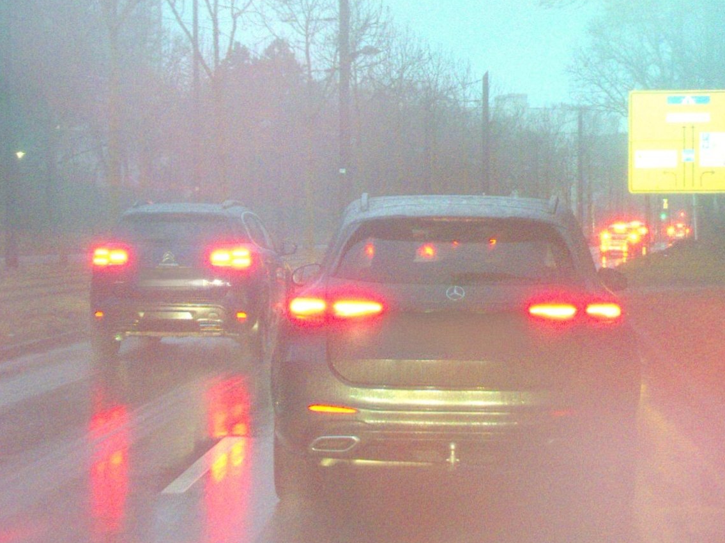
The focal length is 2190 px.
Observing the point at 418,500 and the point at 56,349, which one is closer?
the point at 418,500

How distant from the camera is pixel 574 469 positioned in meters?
10.1

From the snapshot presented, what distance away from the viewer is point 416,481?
400 inches

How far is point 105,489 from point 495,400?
6.02ft

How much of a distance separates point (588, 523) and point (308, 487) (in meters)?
1.30

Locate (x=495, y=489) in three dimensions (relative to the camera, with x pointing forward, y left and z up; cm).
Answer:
(1012, -62, -100)

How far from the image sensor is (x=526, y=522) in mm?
10079

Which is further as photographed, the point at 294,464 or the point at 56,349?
the point at 56,349

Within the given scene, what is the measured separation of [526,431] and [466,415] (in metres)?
0.30

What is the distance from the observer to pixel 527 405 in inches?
398

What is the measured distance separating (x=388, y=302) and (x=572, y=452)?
109 cm

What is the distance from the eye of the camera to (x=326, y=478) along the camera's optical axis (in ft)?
33.2

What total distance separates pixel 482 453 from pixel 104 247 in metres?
12.7

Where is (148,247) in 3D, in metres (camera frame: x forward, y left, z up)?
(22.30, 2.16, 0.25)

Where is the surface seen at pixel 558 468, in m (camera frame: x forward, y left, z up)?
(10.08, -0.91, -0.90)

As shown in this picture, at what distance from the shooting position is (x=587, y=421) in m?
10.0

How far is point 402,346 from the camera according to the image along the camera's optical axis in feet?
33.3

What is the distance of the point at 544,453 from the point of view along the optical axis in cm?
1008

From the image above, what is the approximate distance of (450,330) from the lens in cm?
1018

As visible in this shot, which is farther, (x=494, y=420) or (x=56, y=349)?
(x=56, y=349)

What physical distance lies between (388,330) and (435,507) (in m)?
0.84
